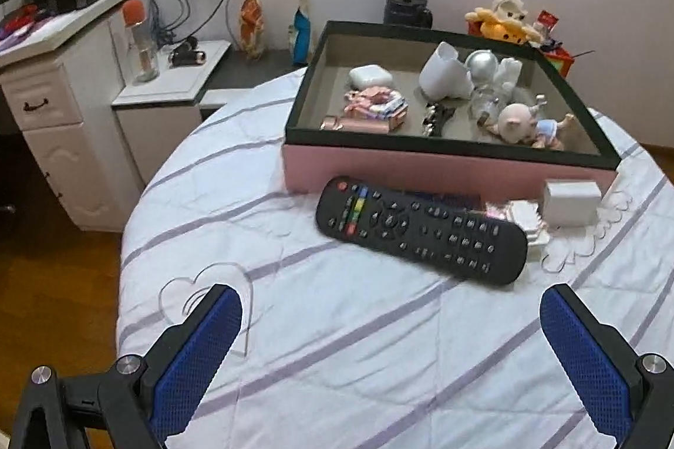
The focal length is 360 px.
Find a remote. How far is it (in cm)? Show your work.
Location: (423, 230)
Endpoints: (320, 197), (525, 262)
Apparent size = √((525 - 320)² + (262 - 197)²) = 215 px
Physical size ≈ 15.2 cm
Depth = focal length · physical size / apparent size = 360 · 15.2 / 215 = 25.5 cm
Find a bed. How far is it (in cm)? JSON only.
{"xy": [373, 361], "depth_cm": 18.9}
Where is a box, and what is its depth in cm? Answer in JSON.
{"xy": [444, 164], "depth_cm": 26.5}
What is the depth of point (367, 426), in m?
0.16
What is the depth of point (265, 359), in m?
0.18
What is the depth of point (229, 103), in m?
0.37
